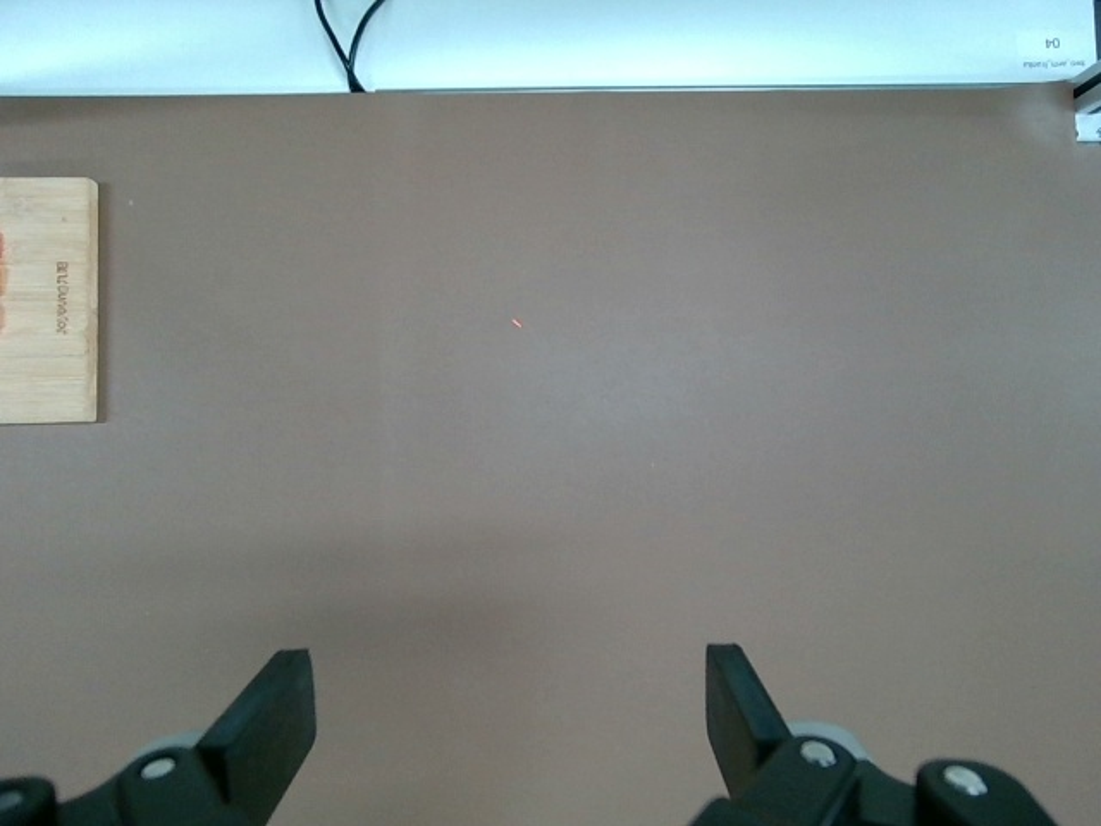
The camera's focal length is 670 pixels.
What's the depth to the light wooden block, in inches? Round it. about 25 inches
